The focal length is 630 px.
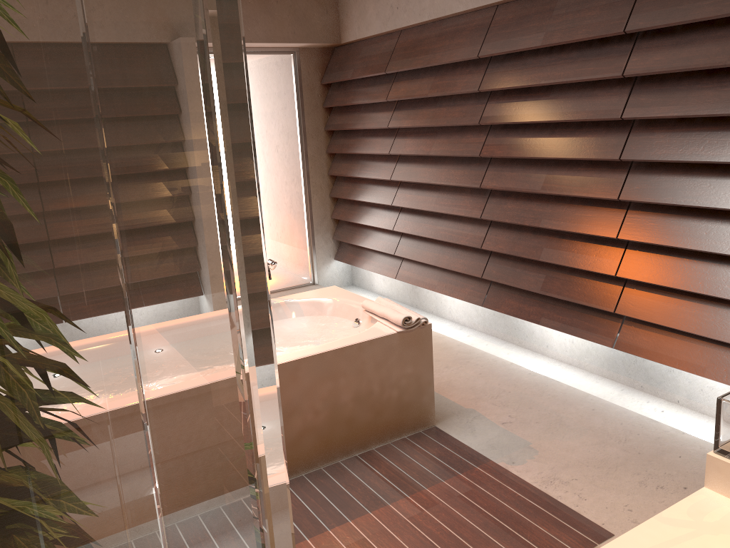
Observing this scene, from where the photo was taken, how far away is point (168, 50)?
11.6 inches

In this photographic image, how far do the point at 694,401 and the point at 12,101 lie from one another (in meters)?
3.38

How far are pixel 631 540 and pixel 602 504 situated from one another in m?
1.21

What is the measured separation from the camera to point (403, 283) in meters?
5.10

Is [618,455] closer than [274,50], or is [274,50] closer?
[618,455]

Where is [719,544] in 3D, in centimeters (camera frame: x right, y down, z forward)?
(65, 50, 116)

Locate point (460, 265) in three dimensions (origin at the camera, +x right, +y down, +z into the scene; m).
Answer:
(0.63, -0.06, 4.17)

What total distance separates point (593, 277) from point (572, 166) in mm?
595

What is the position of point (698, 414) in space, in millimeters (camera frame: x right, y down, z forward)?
(1601, 677, 3038)

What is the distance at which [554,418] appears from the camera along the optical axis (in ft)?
9.66

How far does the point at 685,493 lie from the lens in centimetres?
232

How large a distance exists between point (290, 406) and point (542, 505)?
1017 mm

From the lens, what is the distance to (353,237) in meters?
5.34

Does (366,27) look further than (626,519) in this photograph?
Yes

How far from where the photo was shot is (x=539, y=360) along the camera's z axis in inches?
150

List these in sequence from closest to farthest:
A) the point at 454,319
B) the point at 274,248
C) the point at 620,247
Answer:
the point at 620,247, the point at 454,319, the point at 274,248

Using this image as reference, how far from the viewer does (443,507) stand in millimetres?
2324

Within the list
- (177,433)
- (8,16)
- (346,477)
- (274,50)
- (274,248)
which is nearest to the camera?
(8,16)

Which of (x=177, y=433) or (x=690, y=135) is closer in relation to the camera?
(x=177, y=433)

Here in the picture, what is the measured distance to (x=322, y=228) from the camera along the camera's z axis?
219 inches

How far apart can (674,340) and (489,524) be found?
1.39m

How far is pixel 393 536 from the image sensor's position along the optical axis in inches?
85.8

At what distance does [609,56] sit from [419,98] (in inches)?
62.7
